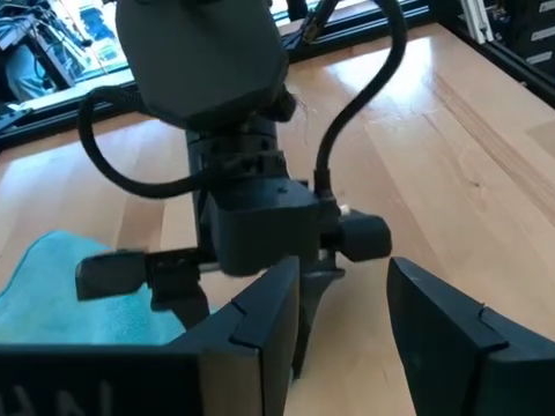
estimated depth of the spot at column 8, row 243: 17.4 in
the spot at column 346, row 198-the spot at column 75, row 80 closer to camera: the spot at column 346, row 198
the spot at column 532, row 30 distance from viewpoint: 22.7 in
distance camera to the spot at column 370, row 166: 14.8 in
